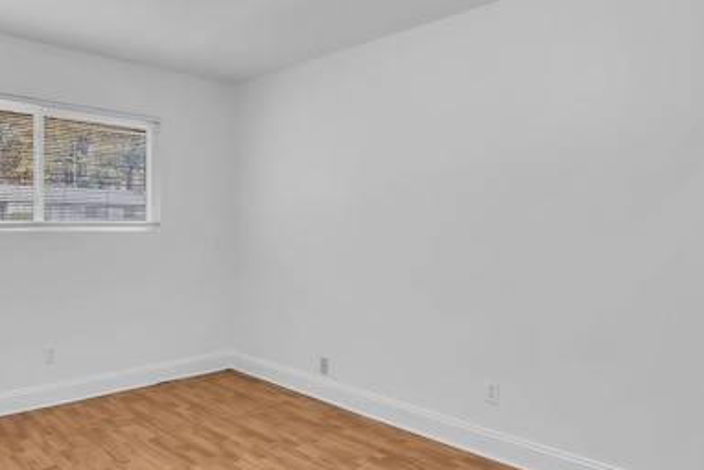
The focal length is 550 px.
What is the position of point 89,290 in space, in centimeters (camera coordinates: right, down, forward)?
(-197, 42, 386)

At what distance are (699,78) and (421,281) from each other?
1.74 meters

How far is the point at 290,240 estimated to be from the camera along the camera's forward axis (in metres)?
4.40

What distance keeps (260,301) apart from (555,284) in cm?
243

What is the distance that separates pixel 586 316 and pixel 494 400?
71 cm

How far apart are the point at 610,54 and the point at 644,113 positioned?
0.33 m

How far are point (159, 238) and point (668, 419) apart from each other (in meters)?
3.45

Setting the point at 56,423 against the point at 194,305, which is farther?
the point at 194,305

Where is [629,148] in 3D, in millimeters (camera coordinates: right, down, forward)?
(1279, -420, 2816)

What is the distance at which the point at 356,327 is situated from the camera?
3949mm

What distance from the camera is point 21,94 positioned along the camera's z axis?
3423 mm

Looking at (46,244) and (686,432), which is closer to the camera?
(686,432)

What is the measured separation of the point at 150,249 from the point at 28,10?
78.8 inches

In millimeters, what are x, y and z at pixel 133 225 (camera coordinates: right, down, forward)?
(-1753, -72, 4166)

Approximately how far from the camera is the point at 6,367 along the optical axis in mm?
3424

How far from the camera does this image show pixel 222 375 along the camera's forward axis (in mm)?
4634

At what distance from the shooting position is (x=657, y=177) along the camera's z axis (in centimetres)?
275

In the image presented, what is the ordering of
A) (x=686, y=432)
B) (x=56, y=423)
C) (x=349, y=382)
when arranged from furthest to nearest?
(x=349, y=382) > (x=56, y=423) > (x=686, y=432)

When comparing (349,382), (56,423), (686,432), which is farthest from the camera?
(349,382)

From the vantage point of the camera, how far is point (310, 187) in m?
4.25

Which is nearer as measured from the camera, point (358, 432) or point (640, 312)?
point (640, 312)

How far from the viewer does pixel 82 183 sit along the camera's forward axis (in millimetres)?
3874

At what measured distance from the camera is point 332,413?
3871 mm
